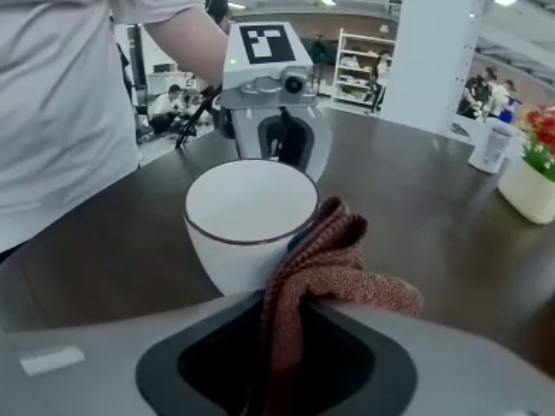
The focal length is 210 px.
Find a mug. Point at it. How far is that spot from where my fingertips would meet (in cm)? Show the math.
Where the fingertips would meet: pixel (274, 287), depth ≈ 10.7 cm
Mug: pixel (247, 208), depth ≈ 11.7 cm
Forward = object depth - fingertip depth = 11.7 - 10.7 = 1.0 cm
Right of the fingertips ≈ -1.5 cm
Down from the fingertips ≈ -4.1 cm
Total distance = √(forward² + right² + down²) = √(1.0² + (-1.5)² + (-4.1)²) = 4.5 cm
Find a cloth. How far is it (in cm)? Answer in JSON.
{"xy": [324, 263], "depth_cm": 8.2}
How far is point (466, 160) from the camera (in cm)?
41.7
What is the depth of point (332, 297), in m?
0.075
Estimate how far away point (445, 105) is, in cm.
61.6
